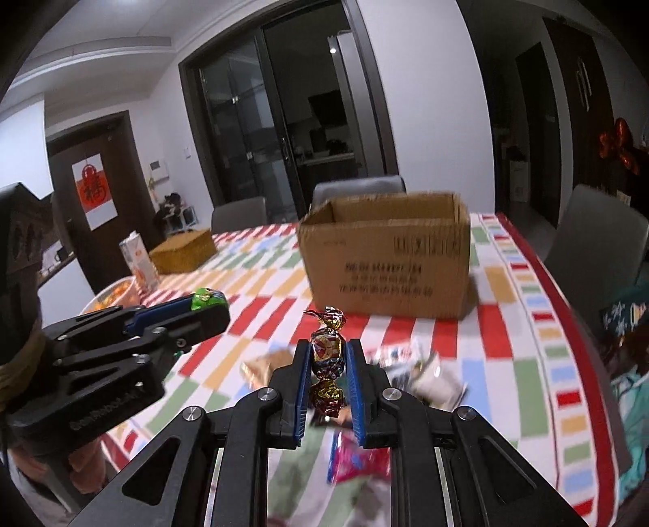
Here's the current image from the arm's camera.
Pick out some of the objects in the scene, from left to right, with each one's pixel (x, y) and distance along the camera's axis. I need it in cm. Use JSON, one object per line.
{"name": "woven yellow basket", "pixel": [183, 252], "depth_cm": 69.3}
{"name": "gray chair", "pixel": [244, 214], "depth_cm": 102.5}
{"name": "brown snack packet", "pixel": [257, 371], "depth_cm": 28.1}
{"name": "gray chair", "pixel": [323, 191], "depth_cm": 93.4}
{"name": "cardboard box", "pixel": [404, 255], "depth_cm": 29.7}
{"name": "white snack packet", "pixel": [435, 384], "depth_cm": 21.5}

